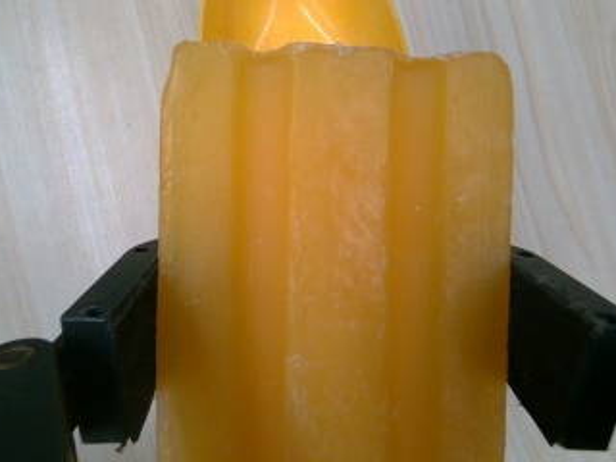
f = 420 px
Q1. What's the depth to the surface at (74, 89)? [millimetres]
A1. approx. 196 mm

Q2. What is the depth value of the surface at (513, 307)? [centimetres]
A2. approx. 8.4 cm

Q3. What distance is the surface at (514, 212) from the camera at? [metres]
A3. approx. 0.215 m

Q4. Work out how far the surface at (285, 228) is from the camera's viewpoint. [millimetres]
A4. approx. 77 mm

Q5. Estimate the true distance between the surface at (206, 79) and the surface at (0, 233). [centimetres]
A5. approx. 17.4 cm

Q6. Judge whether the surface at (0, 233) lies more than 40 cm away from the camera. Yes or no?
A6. no

